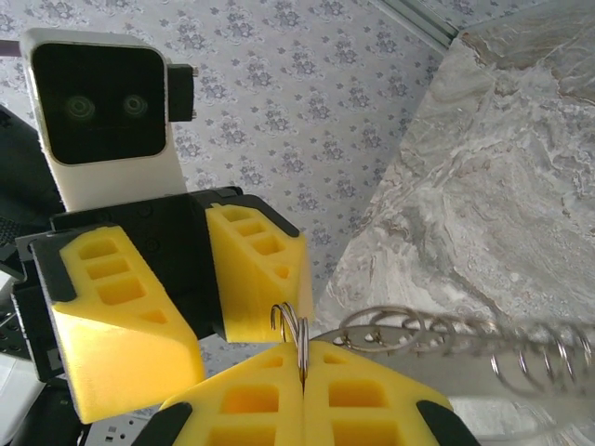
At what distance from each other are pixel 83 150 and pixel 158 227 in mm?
40

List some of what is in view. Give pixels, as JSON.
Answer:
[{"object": "keyring", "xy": [302, 335]}]

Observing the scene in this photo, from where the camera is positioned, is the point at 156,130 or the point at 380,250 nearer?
the point at 156,130

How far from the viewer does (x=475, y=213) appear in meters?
0.473

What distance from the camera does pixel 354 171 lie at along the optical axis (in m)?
0.767

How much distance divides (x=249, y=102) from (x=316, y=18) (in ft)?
0.645

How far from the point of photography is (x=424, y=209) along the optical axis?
56.7 cm

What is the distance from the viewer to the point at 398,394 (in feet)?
0.215

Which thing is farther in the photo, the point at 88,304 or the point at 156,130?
the point at 156,130

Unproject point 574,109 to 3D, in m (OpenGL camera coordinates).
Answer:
(0.308, 0.128, -0.402)

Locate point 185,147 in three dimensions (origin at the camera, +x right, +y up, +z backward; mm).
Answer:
(-209, 140, -668)

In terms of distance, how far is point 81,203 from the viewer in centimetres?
14.2

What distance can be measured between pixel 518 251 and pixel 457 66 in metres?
0.386

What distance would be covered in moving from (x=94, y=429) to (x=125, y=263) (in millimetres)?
425

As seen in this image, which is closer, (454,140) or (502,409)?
(502,409)

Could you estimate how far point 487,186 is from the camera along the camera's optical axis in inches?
18.53

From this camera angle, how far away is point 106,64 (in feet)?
0.419

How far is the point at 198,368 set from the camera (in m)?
0.085
